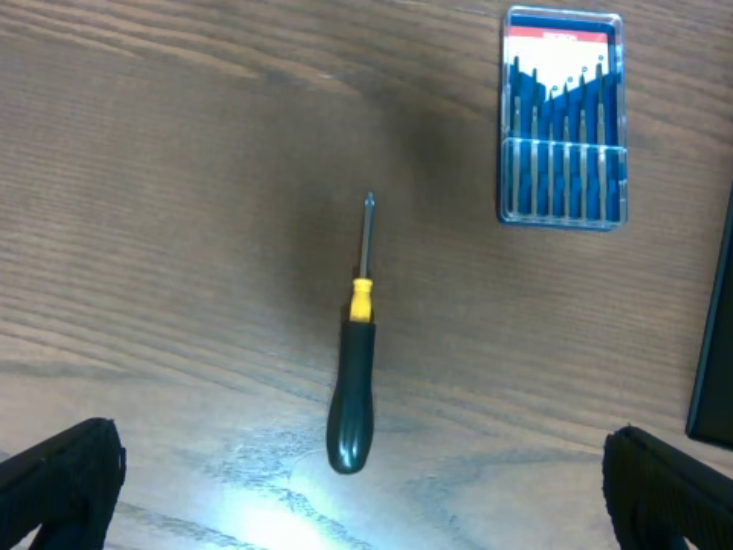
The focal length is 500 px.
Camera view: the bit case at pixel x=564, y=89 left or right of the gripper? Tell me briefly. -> Right, that's it.
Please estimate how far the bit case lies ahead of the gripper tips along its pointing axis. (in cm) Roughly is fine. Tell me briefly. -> 24 centimeters in the pointing direction.
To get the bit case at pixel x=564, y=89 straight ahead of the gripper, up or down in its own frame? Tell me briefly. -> Shift up.
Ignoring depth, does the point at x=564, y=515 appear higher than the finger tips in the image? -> No.
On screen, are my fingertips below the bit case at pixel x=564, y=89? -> Yes.
